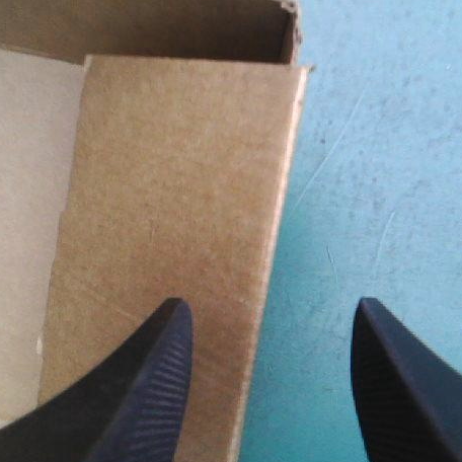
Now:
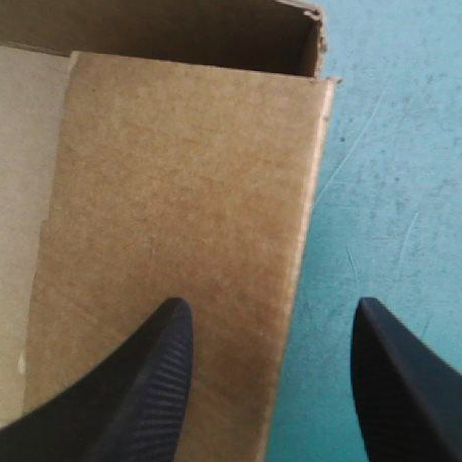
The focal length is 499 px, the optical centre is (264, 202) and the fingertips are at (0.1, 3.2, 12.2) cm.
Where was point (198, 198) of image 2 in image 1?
[190, 181]
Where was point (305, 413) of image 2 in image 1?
[287, 408]
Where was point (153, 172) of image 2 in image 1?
[153, 161]
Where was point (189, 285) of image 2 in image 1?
[183, 261]
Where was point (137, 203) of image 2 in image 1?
[140, 189]
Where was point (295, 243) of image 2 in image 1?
[271, 217]
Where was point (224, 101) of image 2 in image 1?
[213, 91]
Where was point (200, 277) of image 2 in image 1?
[191, 253]
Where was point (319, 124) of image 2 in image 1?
[294, 107]
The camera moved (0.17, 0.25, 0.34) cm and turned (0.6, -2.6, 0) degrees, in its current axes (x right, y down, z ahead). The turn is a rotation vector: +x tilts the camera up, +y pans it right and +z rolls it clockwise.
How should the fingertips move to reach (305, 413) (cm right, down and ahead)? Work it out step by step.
In image 1: (287, 408)
Lens distortion: small
Without the rotation = (287, 408) rotated by (-0.6, 2.6, 0) degrees = (310, 415)
Shift in x = 310 - 305 = 5 px, too small to triangulate
Estimated depth ≈ 23.7 cm
Right of the camera = (x - centre x) · depth / focal length = (305 - 264) · 23.7 / 499 = 1.9 cm
Down from the camera = (y - centre y) · depth / focal length = (413 - 202) · 23.7 / 499 = 10.0 cm
From the fingertips = (right, down, depth) - fingertips = (1.9, 10.0, 23.7) - (0.1, 3.2, 12.2) = (1.8, 6.8, 11.5) cm
Would the fingertips close on that exact spot? no
